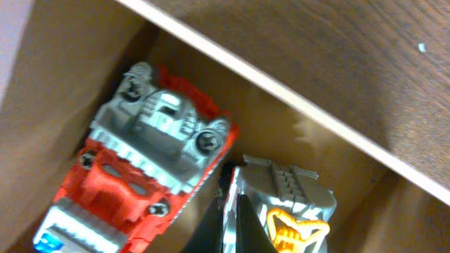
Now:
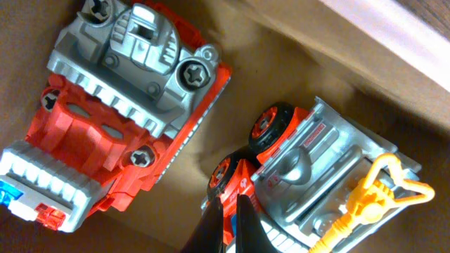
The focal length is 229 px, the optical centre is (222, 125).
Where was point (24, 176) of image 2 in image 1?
[65, 228]
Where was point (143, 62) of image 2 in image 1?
[166, 132]
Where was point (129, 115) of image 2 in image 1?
[153, 175]
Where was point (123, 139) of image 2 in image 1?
[146, 195]
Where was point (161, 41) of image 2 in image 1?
[182, 116]
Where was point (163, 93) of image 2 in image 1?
[181, 155]
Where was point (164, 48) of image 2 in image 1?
[184, 122]
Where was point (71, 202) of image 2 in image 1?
[101, 251]
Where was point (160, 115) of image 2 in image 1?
[179, 176]
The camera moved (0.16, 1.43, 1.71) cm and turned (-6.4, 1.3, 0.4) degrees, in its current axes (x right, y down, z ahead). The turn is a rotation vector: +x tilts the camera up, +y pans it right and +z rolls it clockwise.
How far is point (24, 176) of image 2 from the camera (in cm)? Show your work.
Same point in image 1: (65, 228)
Lens distortion: small
Corrected for the turn = (65, 228) rotated by (6.4, -1.3, -0.4) degrees = (65, 201)
Parallax in x = 65 - 24 = 41 px
Pixels from centre = 65 - 222 = -157 px
Depth = (focal length * move right - pixels from centre * move ahead) / parallax = (229 * 0.16 - (-157) * 1.71) / 41 = (36.64 - (-268.47)) / 41 = 305.11 / 41 = 7.4 cm
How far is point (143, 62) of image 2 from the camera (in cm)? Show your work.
Same point in image 1: (166, 132)
Lens distortion: small
Corrected for the turn = (166, 132) rotated by (6.4, -1.3, -0.4) degrees = (160, 107)
Parallax in y = 107 - 62 = 45 px
Pixels from centre = 107 - 125 = -18 px
Depth = (focal length * move down - pixels from centre * move ahead) / parallax = (229 * 1.43 - (-18) * 1.71) / 45 = (327.47 - (-30.78)) / 45 = 358.25 / 45 = 8.0 cm
